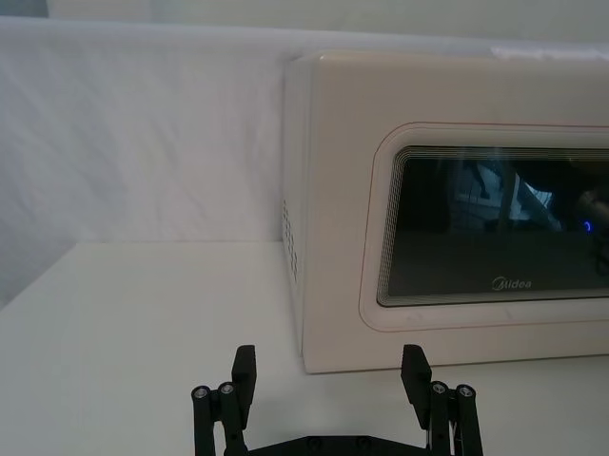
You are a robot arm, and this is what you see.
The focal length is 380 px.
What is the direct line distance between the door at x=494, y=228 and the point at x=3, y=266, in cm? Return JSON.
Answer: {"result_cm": 65.5}
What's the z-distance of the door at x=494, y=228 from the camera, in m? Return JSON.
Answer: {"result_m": 0.279}
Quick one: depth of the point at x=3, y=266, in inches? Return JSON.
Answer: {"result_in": 21.9}
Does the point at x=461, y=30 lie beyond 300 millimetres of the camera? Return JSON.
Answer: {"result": true}
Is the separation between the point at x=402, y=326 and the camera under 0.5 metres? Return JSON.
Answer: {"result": true}
